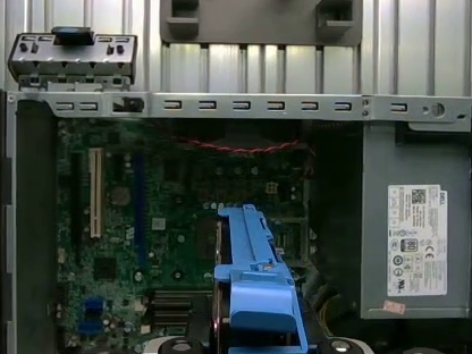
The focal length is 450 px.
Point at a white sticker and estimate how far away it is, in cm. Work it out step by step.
Location: (420, 227)
Edges: (417, 185), (417, 295)
Apparent size = 295 - 185 = 110 px
Physical size: about 7.7 cm
Depth = focal length * physical size / apparent size = 450 * 7.7 / 110 = 31.5 cm
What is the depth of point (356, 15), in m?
0.47
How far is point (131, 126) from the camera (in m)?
0.44
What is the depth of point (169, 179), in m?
0.44
